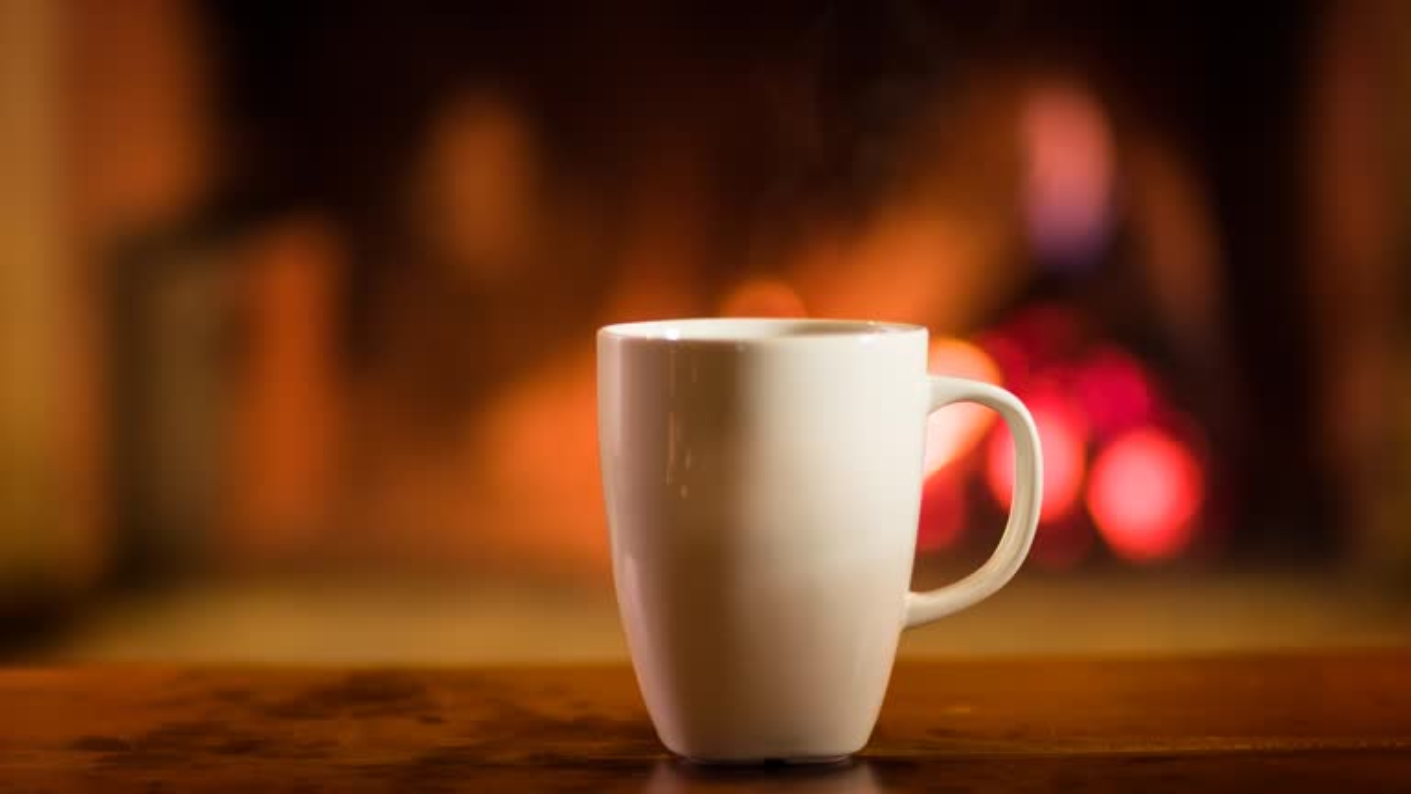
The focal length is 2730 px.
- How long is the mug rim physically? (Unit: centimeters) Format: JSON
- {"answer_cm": 8.7}
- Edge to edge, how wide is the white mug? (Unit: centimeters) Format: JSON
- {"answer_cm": 10.9}
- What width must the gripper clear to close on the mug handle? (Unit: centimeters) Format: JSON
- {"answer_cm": 3.8}
